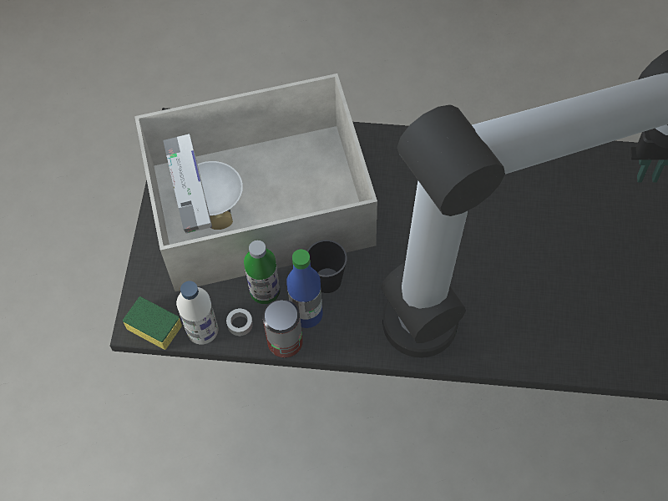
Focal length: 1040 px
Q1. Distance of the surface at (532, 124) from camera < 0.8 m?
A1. No

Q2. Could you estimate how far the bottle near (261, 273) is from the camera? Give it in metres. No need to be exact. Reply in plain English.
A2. The depth is 1.9 m.

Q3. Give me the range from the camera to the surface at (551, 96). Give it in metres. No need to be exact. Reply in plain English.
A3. The depth is 3.0 m.

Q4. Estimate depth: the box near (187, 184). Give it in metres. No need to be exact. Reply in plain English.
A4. Depth: 2.0 m.

